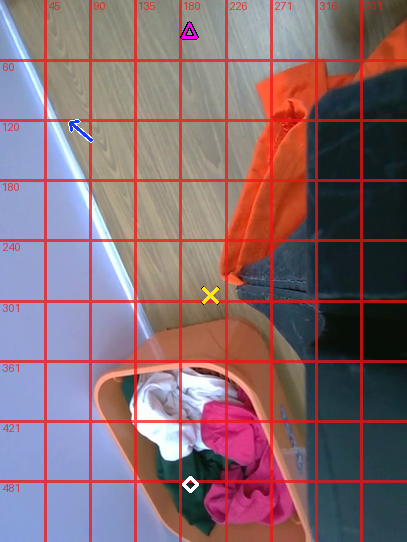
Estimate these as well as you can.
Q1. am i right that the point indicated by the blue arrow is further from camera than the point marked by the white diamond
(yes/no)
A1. no

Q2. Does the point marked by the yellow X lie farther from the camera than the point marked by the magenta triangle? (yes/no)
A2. yes

